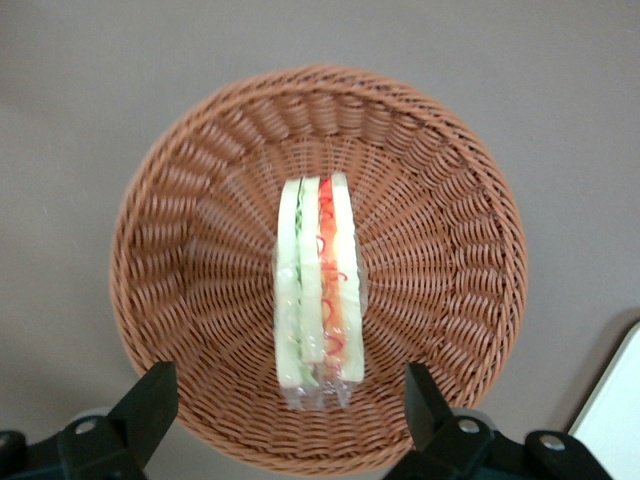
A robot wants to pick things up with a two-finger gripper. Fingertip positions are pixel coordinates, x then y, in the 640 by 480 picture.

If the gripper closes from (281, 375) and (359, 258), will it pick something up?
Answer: No

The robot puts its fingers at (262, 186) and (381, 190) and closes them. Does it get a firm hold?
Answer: No

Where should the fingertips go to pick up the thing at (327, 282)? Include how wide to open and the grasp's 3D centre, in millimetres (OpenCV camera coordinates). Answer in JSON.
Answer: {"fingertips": [[252, 300], [382, 294]], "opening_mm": 77, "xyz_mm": [-3, 31, 230]}

